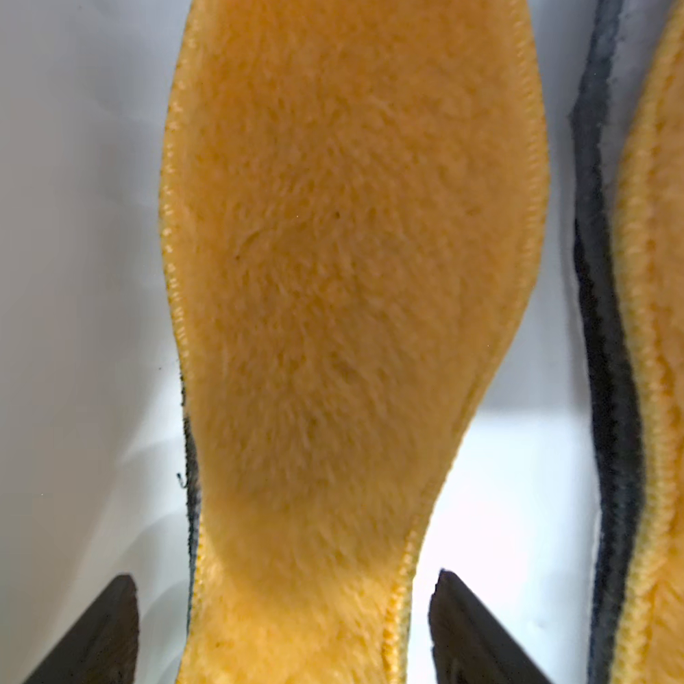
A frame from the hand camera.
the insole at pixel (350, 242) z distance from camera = 92 mm.
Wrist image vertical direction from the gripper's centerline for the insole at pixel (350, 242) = Up.
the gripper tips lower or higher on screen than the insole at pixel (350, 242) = Lower.
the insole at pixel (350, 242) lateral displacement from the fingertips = Right 13 mm.
